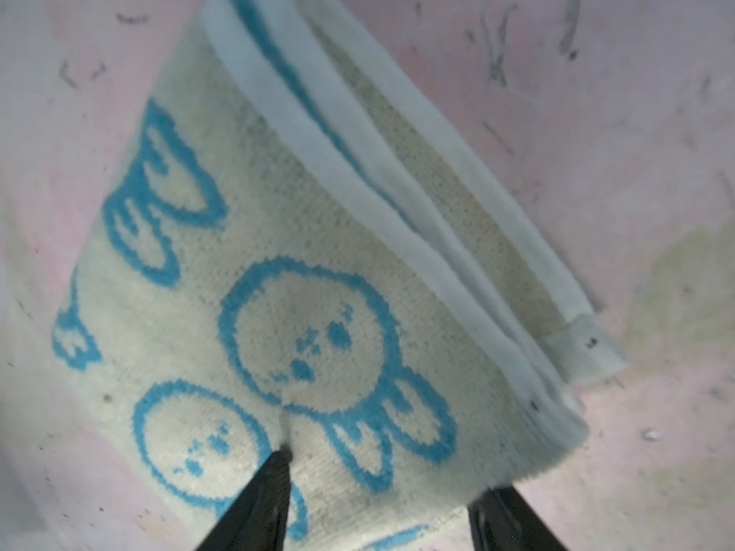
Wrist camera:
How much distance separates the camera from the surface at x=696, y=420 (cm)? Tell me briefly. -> The range from the camera to the surface at x=696, y=420 is 8.3 centimetres.
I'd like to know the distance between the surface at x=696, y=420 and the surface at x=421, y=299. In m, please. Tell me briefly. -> The real-world distance between the surface at x=696, y=420 and the surface at x=421, y=299 is approximately 0.082 metres.
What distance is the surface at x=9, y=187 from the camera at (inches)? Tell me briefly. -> The depth of the surface at x=9, y=187 is 4.7 inches.
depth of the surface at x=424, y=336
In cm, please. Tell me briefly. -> The distance between the lens and the surface at x=424, y=336 is 8.8 centimetres.
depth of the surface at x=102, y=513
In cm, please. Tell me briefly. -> From the viewpoint of this photo, the surface at x=102, y=513 is 21.2 centimetres away.
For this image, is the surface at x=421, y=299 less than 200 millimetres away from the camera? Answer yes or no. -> Yes.
